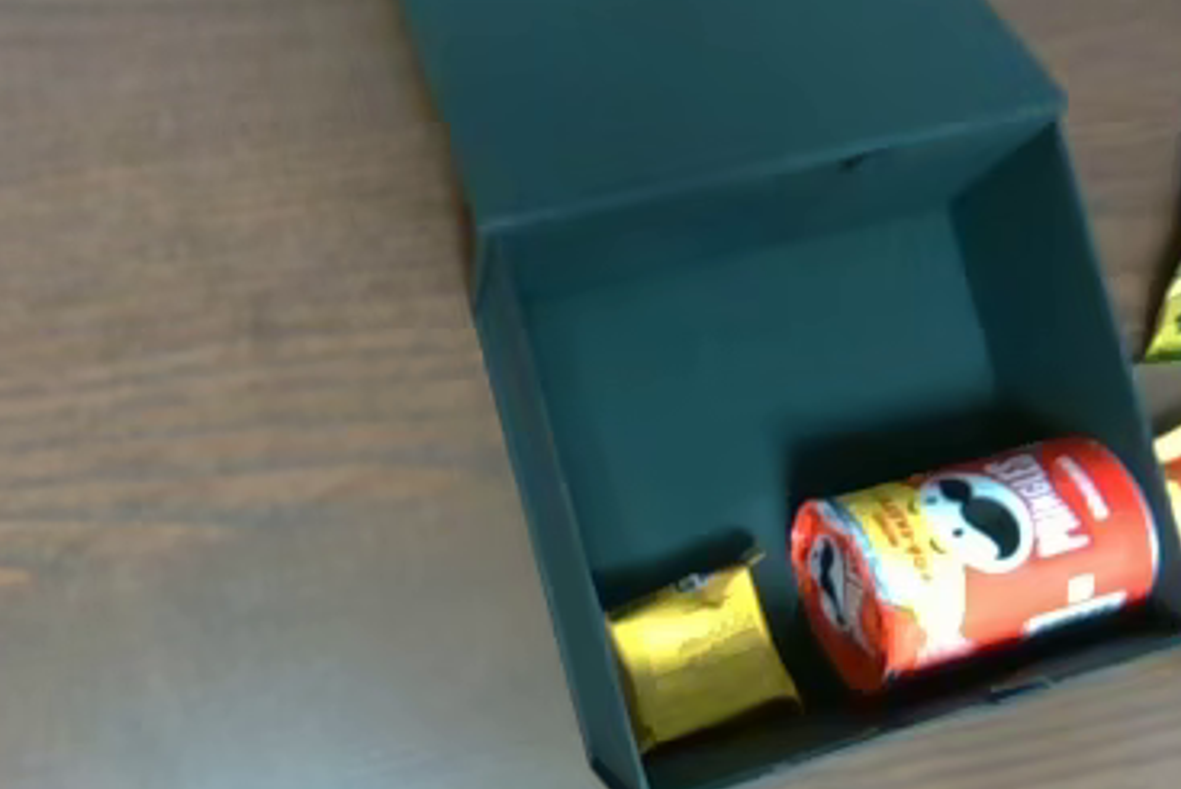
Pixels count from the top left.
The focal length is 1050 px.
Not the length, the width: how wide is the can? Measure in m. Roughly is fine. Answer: Measured across, the can comes to 0.06 m.
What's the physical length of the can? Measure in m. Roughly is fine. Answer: Measured along its longest side, the can is about 0.12 m.
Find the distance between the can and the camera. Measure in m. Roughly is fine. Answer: The can has a depth from the camera of 0.33 m.
